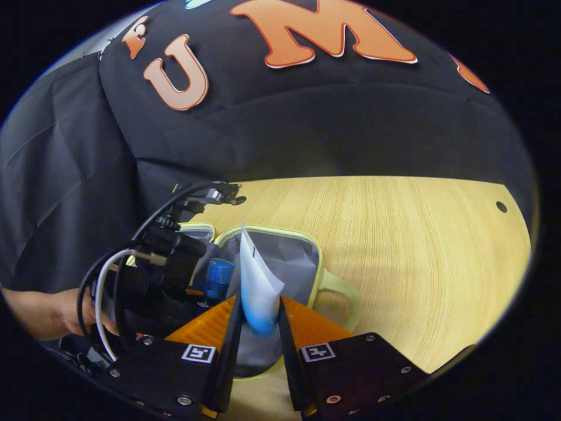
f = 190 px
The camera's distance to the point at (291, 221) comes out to 45.6 centimeters.
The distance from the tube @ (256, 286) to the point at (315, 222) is 33.4 centimeters.
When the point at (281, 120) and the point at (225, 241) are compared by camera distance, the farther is the point at (281, 120).
